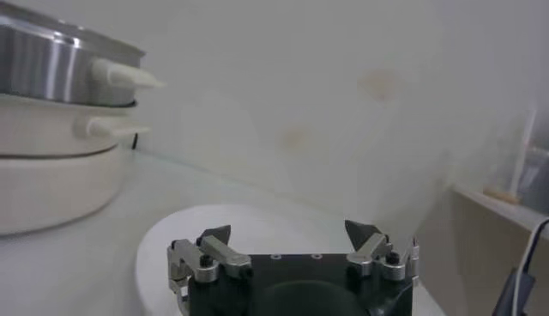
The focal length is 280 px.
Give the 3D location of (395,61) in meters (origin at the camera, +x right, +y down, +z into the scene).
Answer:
(0.263, -0.224, 0.620)

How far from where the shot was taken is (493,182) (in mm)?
611

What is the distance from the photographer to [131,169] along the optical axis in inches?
21.95

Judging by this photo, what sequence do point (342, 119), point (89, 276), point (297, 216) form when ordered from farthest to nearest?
1. point (342, 119)
2. point (297, 216)
3. point (89, 276)

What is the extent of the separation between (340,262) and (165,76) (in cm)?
63.0

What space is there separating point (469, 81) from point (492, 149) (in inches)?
6.63

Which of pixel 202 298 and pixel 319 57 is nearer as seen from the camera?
pixel 202 298

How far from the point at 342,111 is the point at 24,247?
1.915 feet

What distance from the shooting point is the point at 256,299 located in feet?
0.427

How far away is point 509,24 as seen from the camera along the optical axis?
594mm

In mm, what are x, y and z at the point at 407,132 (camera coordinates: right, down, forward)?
(304, -71, 652)

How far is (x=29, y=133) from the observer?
26.4 centimetres

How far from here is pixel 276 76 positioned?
638 millimetres

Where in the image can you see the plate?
[257, 223]

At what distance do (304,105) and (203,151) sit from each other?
262mm

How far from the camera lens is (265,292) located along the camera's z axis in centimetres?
13.5

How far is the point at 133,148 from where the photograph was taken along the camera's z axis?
26.58 inches

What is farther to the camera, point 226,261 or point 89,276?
point 89,276
